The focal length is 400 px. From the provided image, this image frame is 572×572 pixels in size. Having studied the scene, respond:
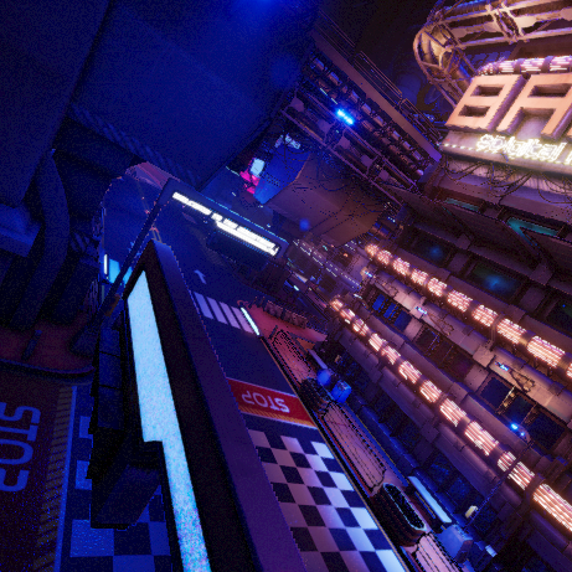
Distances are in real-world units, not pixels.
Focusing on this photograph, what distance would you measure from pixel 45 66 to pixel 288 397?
675 inches

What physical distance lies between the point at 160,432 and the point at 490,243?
21547mm

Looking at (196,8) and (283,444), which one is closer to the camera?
(196,8)

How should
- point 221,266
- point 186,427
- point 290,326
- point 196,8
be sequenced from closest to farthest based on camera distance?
1. point 186,427
2. point 196,8
3. point 290,326
4. point 221,266

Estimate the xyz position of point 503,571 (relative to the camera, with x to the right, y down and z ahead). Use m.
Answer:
(8.72, 11.44, 15.20)

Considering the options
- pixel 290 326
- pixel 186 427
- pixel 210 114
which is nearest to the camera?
pixel 186 427

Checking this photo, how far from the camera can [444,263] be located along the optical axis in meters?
23.5

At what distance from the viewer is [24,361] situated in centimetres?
1326

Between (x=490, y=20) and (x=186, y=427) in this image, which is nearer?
(x=186, y=427)

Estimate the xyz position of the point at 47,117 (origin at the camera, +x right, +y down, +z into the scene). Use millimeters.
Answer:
(-6366, -4531, 11225)

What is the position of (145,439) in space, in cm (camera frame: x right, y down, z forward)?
(-108, 120, 317)

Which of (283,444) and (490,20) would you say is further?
(490,20)

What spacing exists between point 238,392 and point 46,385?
27.2 ft

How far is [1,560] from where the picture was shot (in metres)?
8.13

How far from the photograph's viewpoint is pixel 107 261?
25381 mm

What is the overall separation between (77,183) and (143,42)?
6226 mm

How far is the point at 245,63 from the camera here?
12131mm

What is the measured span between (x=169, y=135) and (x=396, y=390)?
17248mm

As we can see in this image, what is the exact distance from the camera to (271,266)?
136 feet

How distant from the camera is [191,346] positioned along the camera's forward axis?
3.15 m

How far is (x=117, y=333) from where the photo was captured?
4.88 meters

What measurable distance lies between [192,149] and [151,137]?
1406mm

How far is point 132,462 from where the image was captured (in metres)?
3.14
